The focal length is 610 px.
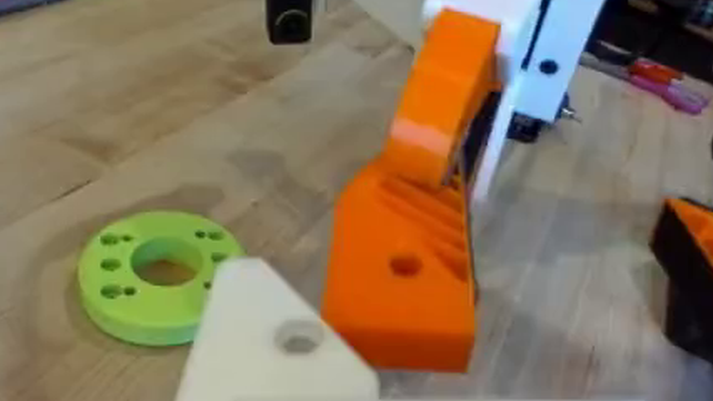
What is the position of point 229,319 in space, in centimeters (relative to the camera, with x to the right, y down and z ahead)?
(-2.4, 2.3, 11.7)

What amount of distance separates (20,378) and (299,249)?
0.171 m

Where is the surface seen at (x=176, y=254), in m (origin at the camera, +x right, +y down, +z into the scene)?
(-0.106, 0.032, 0.363)

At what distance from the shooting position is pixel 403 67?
2.174ft

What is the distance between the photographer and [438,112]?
151 millimetres

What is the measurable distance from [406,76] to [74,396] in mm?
462

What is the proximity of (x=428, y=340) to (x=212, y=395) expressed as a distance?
38mm

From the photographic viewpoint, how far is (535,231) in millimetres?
480

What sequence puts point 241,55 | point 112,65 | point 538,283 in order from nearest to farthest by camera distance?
point 538,283
point 112,65
point 241,55

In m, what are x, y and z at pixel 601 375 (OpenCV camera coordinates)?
(0.153, 0.109, 0.378)

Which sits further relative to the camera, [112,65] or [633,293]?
[112,65]

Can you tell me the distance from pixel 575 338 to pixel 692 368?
82 millimetres

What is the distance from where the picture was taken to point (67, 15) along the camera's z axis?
578 millimetres

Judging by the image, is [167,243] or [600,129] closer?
[167,243]

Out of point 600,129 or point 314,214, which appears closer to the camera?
point 314,214

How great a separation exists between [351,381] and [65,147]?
0.389 m

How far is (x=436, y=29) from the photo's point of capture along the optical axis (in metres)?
0.172

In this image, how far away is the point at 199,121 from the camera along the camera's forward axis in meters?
0.493

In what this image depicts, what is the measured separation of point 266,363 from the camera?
0.107m

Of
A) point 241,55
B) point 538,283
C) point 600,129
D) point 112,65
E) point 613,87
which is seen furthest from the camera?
point 613,87

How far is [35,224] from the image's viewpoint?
0.369 meters

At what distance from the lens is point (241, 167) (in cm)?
45.6
